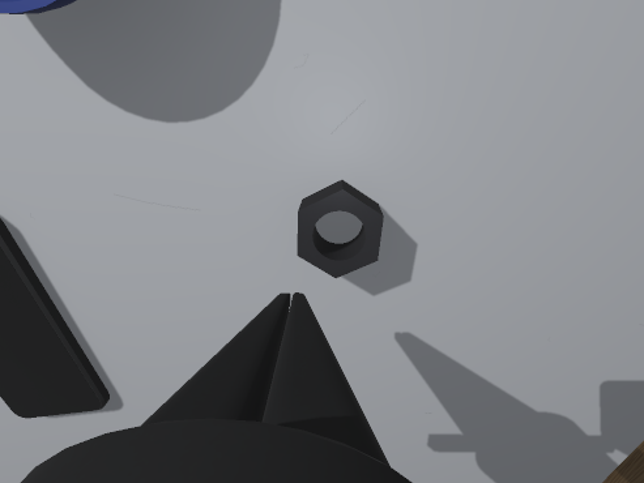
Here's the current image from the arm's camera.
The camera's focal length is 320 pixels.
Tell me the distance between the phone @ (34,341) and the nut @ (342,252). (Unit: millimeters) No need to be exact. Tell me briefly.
Roughly 196mm in a straight line.

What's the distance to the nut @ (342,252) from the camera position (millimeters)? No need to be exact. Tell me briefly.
160mm from the camera.

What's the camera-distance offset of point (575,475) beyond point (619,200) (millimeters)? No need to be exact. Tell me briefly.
Approximately 81mm.

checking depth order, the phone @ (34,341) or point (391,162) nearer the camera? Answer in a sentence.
That would be point (391,162).

